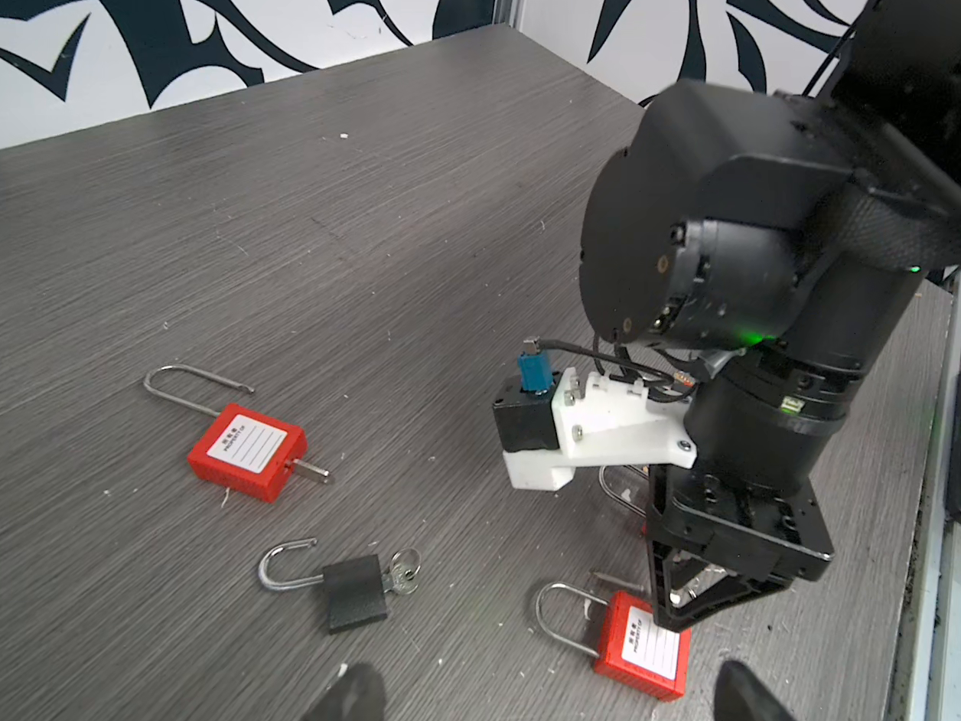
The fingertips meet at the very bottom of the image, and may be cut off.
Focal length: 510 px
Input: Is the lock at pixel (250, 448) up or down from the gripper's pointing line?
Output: Shift down.
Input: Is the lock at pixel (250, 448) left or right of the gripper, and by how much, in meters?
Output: 0.158 m to the left or so.
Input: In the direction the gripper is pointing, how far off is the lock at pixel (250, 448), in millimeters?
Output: Something like 182 mm.
